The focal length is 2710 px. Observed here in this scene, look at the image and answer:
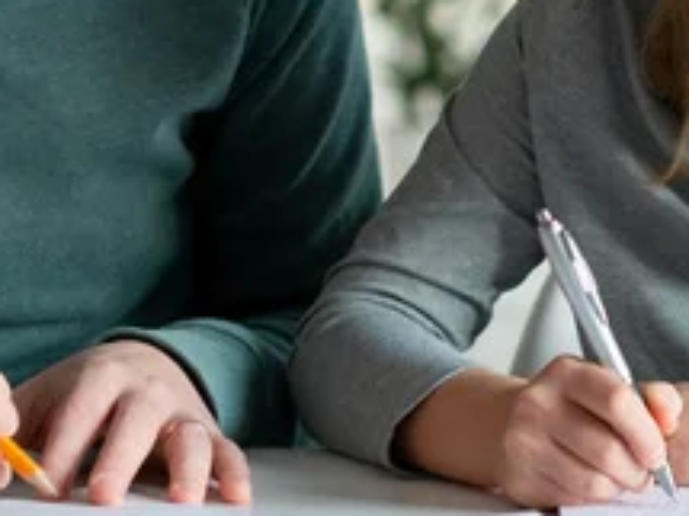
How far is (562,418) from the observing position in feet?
4.83

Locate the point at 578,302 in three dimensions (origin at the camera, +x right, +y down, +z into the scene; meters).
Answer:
(0.13, 0.03, 1.54)

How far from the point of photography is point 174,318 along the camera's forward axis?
6.21 feet

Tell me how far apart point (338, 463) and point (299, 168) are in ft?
0.98

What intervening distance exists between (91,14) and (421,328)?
315 mm

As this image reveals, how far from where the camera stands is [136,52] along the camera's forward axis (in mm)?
1820

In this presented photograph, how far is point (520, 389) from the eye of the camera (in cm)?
152

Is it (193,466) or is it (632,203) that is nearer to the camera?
(193,466)

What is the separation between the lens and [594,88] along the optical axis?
1807mm

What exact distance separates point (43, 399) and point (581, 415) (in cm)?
32

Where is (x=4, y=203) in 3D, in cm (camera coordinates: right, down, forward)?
(-23, -4, 180)

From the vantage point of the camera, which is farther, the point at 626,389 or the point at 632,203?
the point at 632,203

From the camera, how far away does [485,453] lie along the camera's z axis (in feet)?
4.99

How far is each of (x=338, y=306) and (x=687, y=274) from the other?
234 mm

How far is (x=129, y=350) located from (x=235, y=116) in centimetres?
30

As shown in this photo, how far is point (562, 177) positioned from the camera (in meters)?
1.81

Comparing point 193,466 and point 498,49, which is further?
point 498,49

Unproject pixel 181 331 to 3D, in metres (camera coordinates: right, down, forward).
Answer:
(-0.10, 0.05, 1.70)

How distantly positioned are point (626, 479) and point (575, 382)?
0.07 m

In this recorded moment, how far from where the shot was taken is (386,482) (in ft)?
5.16

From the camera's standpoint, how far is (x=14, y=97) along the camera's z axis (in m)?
1.79
